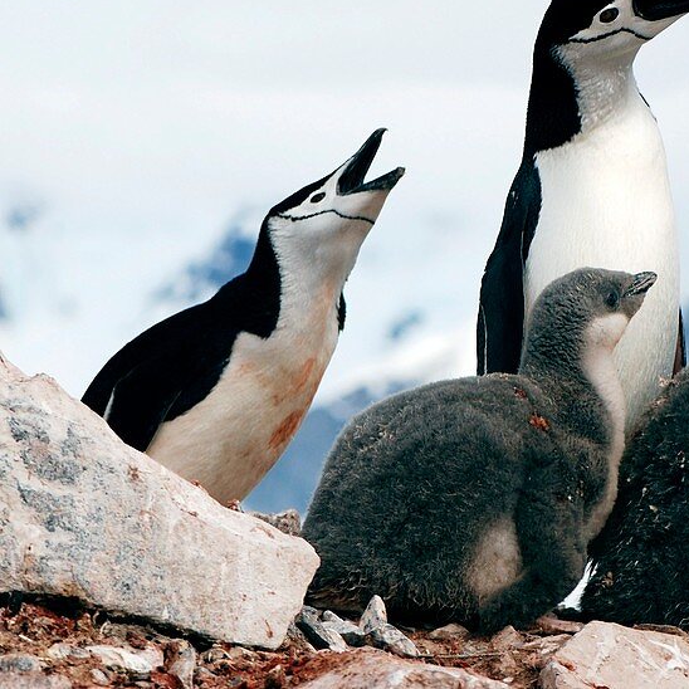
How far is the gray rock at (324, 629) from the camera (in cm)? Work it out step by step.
Edges: (304, 606), (341, 652)
Real size ~ 15.3 cm
Size in pixels = sqrt((341 - 304)**2 + (652 - 606)**2) = 59 px
Focal length ~ 3140 px
Depth = focal length * real size / size in pixels = 3140 * 15.3 / 59 = 814.3 cm
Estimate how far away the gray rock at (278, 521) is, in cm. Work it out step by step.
Edges: (246, 513), (298, 511)
Real size ~ 16.1 cm
Size in pixels = sqrt((298 - 246)**2 + (513 - 511)**2) = 52 px
Depth = focal length * real size / size in pixels = 3140 * 16.1 / 52 = 972.2 cm
